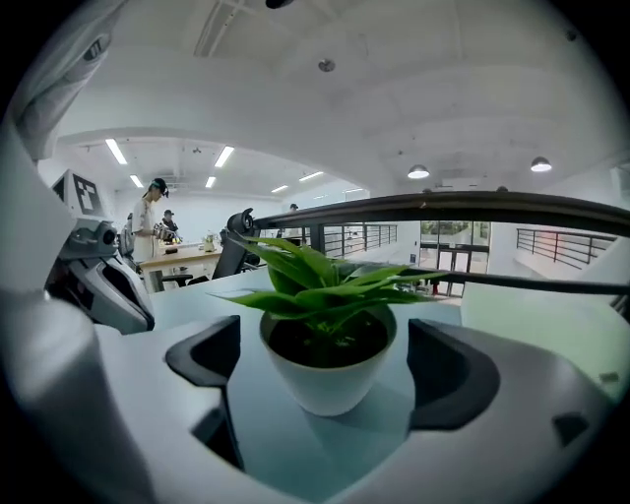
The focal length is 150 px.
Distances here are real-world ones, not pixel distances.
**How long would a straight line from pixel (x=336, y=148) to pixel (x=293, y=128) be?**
~1.22 metres.

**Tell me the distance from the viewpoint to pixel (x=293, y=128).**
~2.20 metres.

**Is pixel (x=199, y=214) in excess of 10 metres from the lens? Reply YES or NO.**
NO.

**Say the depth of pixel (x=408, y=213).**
~0.40 metres.

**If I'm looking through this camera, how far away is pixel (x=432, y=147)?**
~3.31 metres.

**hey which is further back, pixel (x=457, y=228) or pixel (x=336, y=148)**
Pixel (x=457, y=228).

